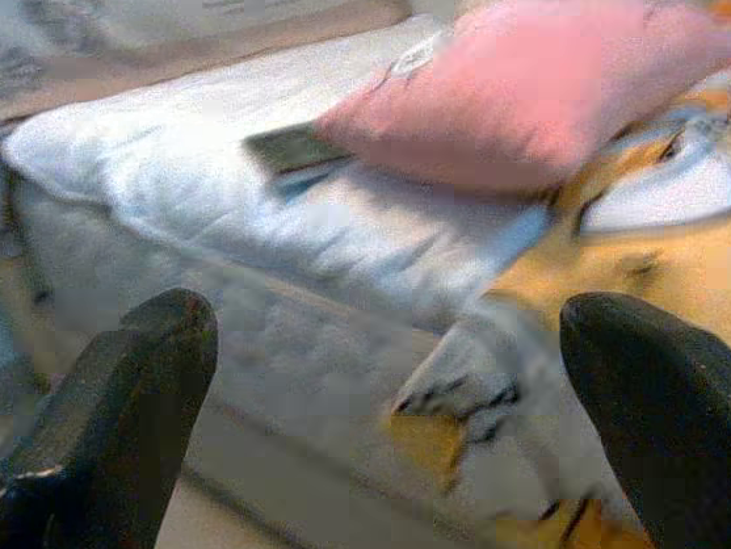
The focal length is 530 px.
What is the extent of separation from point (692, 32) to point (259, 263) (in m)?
0.43

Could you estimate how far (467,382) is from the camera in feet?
1.31

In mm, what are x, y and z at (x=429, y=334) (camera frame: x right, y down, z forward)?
(52, 49, 439)

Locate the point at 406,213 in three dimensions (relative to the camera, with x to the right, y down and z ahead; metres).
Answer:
(0.035, -0.052, 0.456)

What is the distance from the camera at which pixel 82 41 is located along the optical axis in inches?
35.53

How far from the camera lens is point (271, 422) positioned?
0.66 m

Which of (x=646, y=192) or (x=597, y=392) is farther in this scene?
(x=646, y=192)

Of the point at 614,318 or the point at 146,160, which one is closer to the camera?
the point at 614,318

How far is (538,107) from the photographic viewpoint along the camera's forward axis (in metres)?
0.34

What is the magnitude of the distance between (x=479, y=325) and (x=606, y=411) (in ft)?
0.98

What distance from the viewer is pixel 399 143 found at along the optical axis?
1.488ft

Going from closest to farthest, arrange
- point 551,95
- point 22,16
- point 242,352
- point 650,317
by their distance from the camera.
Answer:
point 650,317, point 551,95, point 242,352, point 22,16

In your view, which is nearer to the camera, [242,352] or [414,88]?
[414,88]

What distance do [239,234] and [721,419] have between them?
510 mm

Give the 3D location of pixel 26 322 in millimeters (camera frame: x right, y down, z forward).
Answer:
(-628, 89, 968)

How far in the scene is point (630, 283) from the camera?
1.085 ft

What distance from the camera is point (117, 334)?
0.248 feet

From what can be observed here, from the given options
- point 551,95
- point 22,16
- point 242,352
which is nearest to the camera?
point 551,95

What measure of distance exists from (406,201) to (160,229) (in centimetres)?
31.1

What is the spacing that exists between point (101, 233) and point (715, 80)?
28.58 inches

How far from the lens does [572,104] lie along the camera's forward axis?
0.34 meters

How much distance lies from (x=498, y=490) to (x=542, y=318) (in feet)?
0.51

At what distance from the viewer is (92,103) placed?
0.86 m
